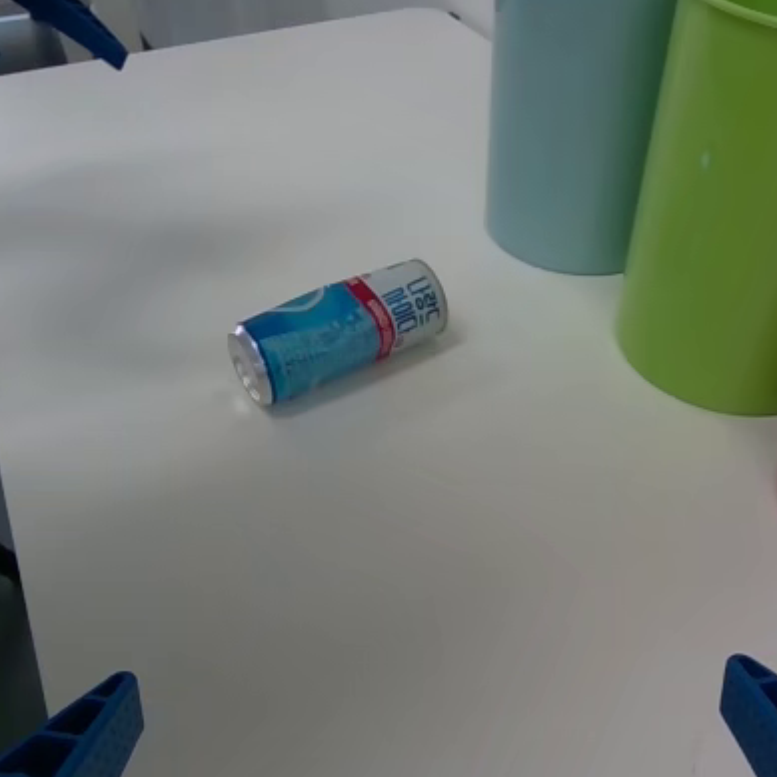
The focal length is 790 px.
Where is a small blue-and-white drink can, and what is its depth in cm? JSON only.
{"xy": [338, 336], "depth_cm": 46.5}
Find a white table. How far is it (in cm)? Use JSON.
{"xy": [456, 660], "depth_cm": 36.6}
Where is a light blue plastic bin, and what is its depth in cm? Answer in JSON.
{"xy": [592, 68], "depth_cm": 47.2}
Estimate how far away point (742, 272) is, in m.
0.417
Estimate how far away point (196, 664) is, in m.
0.361
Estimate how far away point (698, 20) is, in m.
0.365
